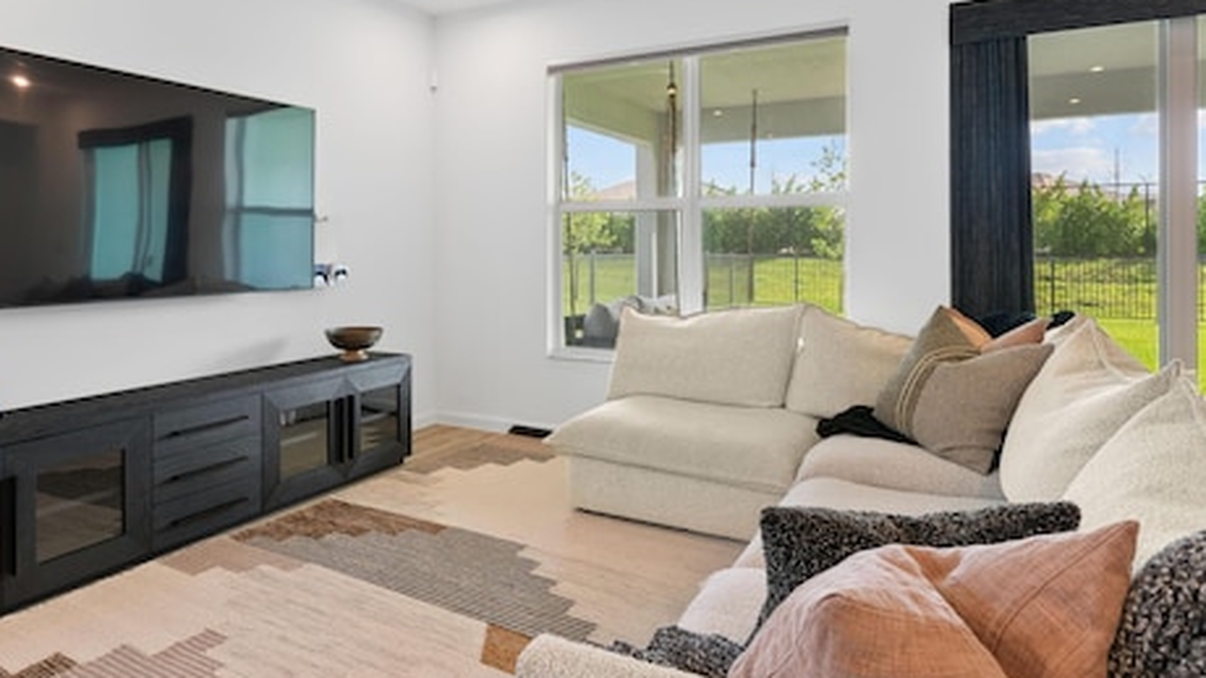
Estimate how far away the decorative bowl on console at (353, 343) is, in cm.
395.9
